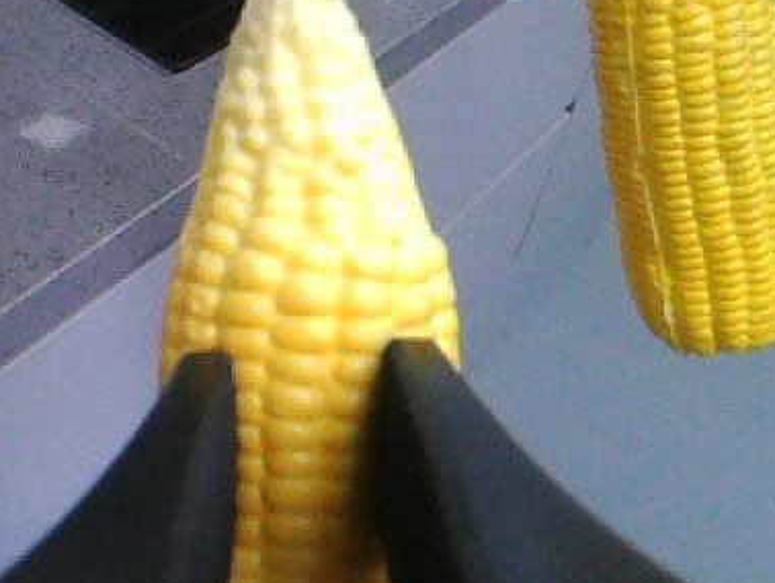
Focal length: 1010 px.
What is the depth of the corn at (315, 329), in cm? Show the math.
Actual span ≈ 3.5 cm
Opposite edges: (165, 329), (458, 329)
Span in pixels = 458 - 165 = 293 px
Depth = focal length × actual span / span in pixels = 1010 × 3.5 / 293 = 12.1 cm
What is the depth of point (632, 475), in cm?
158.4
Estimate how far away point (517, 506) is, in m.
0.079
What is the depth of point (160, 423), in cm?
9.5
